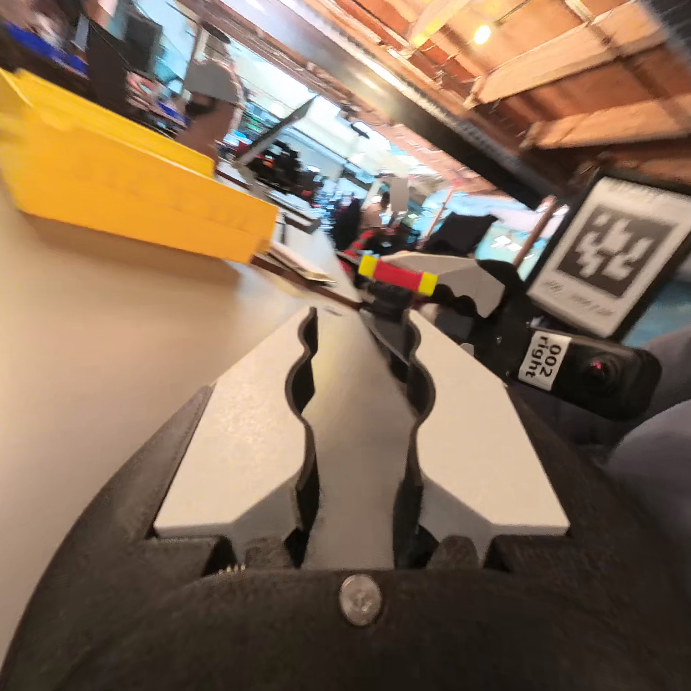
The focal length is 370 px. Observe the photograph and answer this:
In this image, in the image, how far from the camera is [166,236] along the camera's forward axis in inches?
18.98

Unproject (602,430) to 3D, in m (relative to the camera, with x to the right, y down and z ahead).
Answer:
(0.260, 0.085, 0.353)

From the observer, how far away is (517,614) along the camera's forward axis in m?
0.047

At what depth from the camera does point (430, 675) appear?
4.3cm

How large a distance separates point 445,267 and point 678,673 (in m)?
0.166

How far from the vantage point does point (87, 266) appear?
0.344 meters

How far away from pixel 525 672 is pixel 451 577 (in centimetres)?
1.2

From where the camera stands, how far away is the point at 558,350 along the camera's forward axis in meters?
0.246

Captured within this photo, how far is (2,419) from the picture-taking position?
0.175 metres

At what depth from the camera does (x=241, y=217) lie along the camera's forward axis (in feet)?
1.705

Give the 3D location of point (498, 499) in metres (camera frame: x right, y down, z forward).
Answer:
(0.029, 0.028, 0.066)

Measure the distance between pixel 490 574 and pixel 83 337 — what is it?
0.927 feet

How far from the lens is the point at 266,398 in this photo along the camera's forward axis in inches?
3.58

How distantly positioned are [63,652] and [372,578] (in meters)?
0.041

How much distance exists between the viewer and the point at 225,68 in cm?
158.2

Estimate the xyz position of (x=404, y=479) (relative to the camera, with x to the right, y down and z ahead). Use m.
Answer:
(0.047, 0.102, 0.277)
